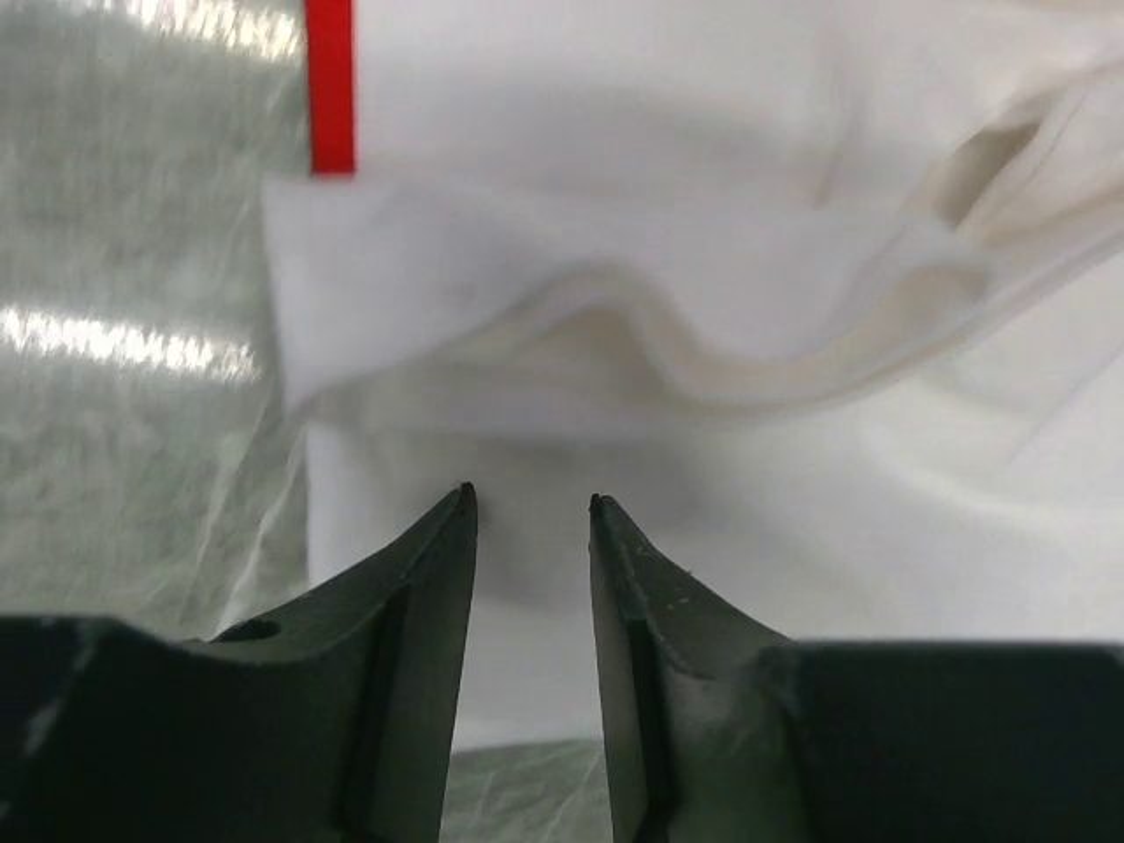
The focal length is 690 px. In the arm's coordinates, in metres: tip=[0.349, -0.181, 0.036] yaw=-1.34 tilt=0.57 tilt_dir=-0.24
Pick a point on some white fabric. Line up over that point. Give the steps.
White fabric: at (763, 271)
Going straight down, the gripper lands at: (515, 474)
Error right in the image: about 0.056 m
Error up in the image: about 0.047 m
Image right, in the arm's axes = (cos(yaw), sin(yaw)) = (cos(-1.34), sin(-1.34)) = (0.229, -0.973)
Image up, in the arm's axes = (-sin(yaw), cos(yaw)) = (0.973, 0.229)
Move = error right * image right + error up * image up = 0.056 * (0.229, -0.973) + 0.047 * (0.973, 0.229) = (0.059, -0.044) m
Target = tip + move = (0.349, -0.181) + (0.059, -0.044) = (0.408, -0.225) m
Length of the move = sqrt(0.059^2 + (-0.044)^2) = 0.074 m
Lined up before the move (within 0.02 m)? 0.074 >= 0.02, so no
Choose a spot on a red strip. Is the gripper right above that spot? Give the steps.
Red strip: at (325, 106)
Going straight down, the gripper lands at: (515, 474)
Error right in the image: about -0.035 m
Error up in the image: about 0.079 m
Image right, in the arm's axes = (cos(yaw), sin(yaw)) = (cos(-1.34), sin(-1.34)) = (0.229, -0.973)
Image up, in the arm's axes = (-sin(yaw), cos(yaw)) = (0.973, 0.229)
Move = error right * image right + error up * image up = -0.035 * (0.229, -0.973) + 0.079 * (0.973, 0.229) = (0.069, 0.052) m
Target = tip + move = (0.349, -0.181) + (0.069, 0.052) = (0.418, -0.129) m
Length of the move = sqrt(0.069^2 + 0.052^2) = 0.086 m
Lined up (within 0.02 m)? 0.086 >= 0.02, so no
